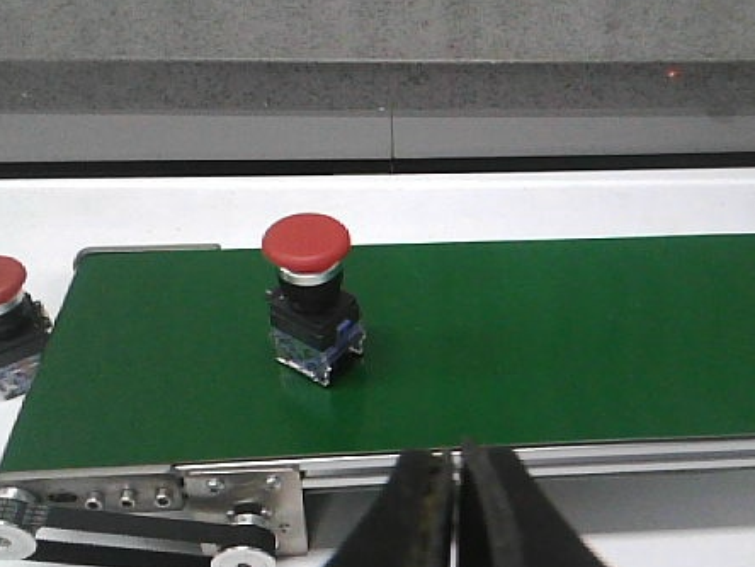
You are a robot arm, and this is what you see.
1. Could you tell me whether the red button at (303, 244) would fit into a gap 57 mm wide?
yes
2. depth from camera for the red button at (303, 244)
357 mm
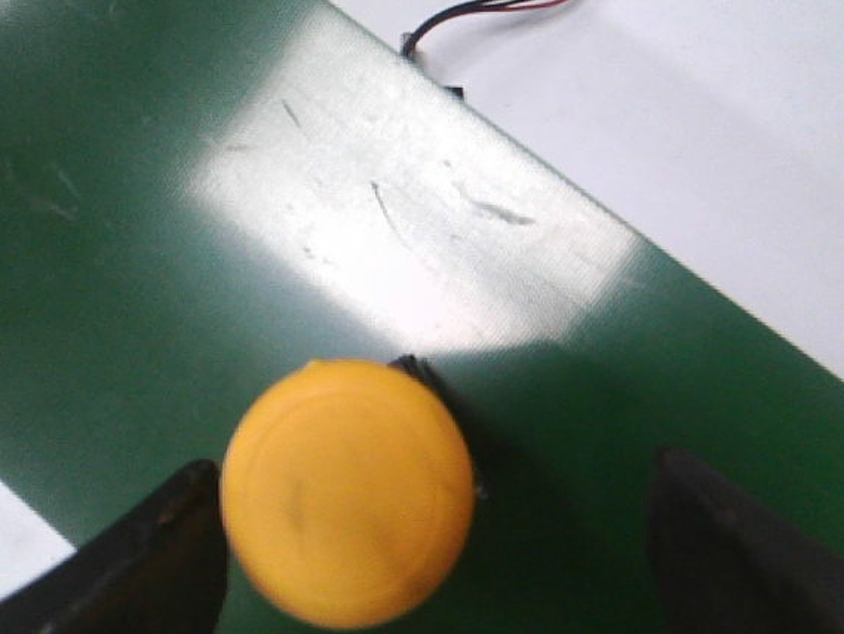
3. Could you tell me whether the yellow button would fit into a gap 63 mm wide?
yes
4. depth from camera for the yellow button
97 mm
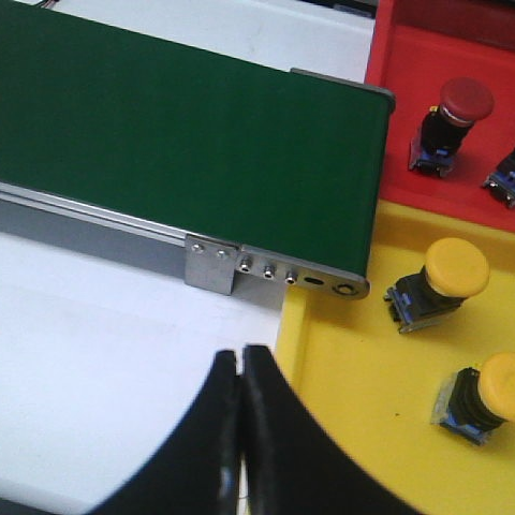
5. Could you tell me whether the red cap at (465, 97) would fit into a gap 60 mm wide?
yes
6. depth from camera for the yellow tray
346 mm
